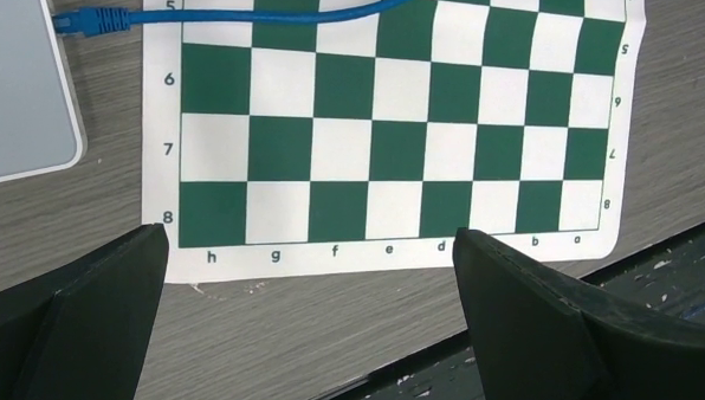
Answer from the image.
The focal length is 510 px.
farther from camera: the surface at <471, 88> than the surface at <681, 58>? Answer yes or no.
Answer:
no
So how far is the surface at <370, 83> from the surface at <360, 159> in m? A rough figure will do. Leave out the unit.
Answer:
0.05
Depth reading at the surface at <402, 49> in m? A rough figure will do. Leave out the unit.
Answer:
0.31
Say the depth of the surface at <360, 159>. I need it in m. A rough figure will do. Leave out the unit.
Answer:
0.31
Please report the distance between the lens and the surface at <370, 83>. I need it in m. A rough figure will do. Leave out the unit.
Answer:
0.30
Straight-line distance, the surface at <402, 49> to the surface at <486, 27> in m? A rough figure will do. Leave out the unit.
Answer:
0.06
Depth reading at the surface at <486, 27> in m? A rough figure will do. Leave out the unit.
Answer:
0.32
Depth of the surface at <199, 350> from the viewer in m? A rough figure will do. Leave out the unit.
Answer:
0.29
